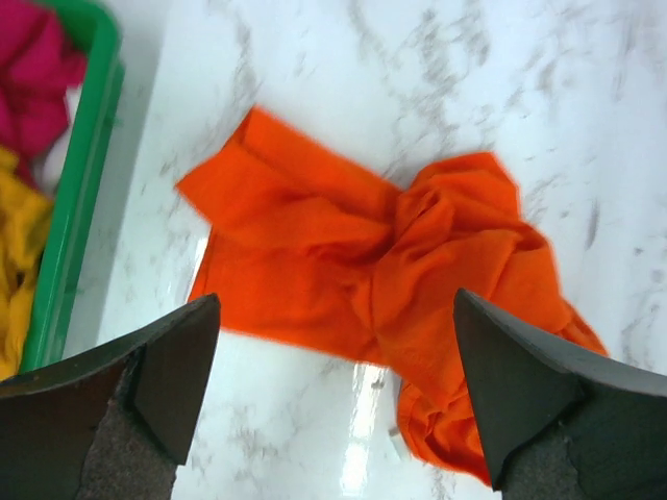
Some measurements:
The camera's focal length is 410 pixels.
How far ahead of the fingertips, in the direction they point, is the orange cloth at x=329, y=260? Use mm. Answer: Around 111 millimeters.
